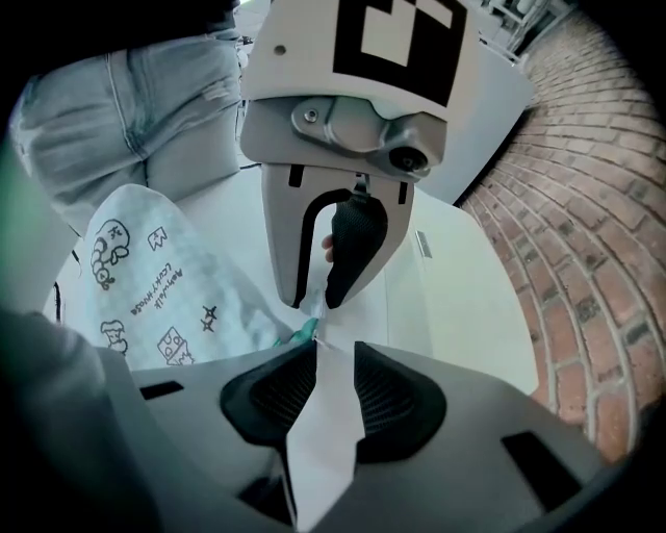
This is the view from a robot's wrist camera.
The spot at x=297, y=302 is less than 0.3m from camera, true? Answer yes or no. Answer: yes
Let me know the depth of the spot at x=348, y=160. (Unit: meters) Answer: 0.082m
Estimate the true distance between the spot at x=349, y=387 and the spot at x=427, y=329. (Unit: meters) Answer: 0.079m
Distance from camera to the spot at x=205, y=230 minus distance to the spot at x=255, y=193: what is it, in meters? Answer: -0.056m
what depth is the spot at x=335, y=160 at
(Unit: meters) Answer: 0.080m
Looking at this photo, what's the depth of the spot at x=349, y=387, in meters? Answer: 0.110m
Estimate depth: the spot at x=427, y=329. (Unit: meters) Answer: 0.105m
